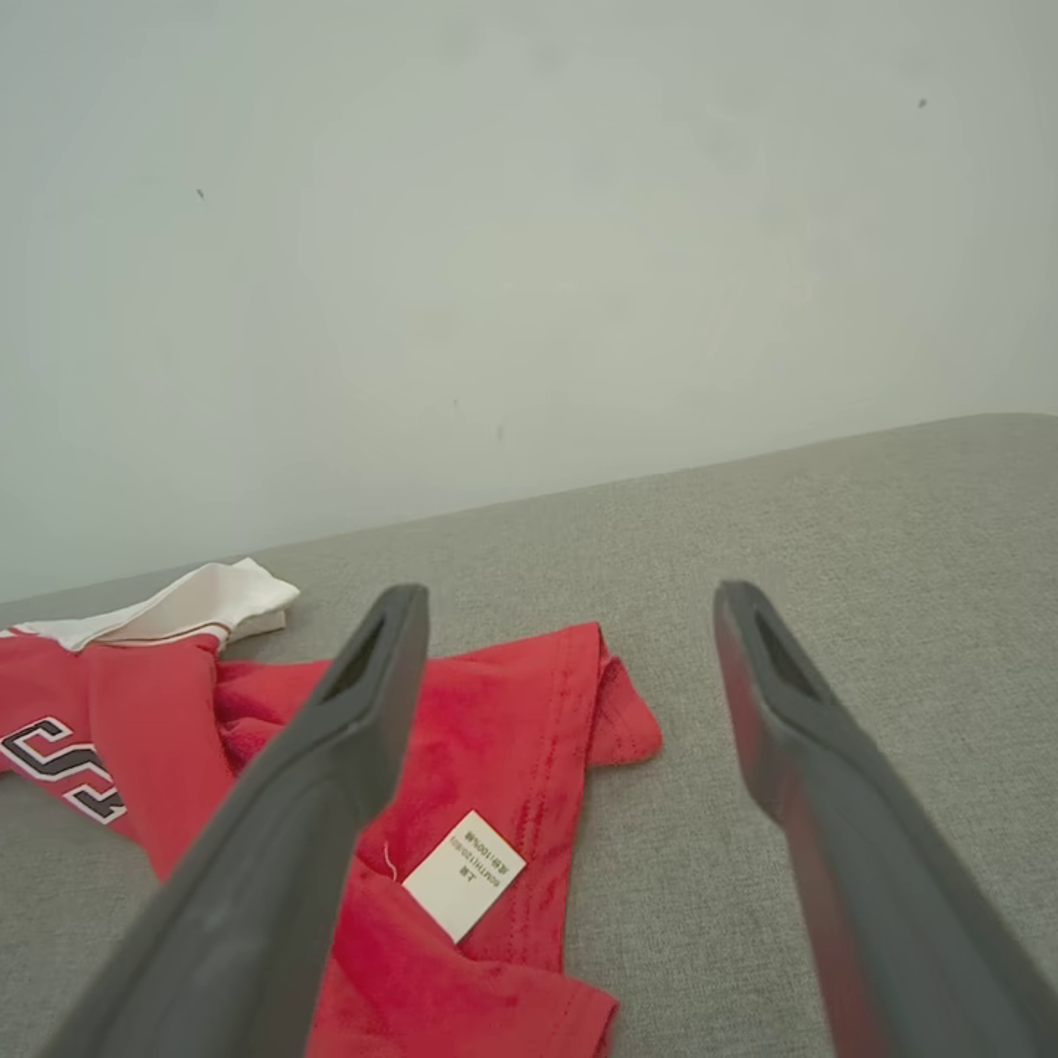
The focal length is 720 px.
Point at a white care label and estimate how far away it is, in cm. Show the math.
Location: (460, 879)
Endpoints: (435, 848), (492, 903)
Size in the image = sqrt((492 - 435)^2 + (903 - 848)^2) = 79 px
True size ≈ 2.5 cm
Distance = focal length * true size / size in the image = 720 * 2.5 / 79 = 22.8 cm
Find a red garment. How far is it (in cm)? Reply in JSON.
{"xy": [134, 725], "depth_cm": 27.4}
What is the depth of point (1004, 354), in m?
0.630
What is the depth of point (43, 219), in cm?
55.6
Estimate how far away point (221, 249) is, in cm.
57.0
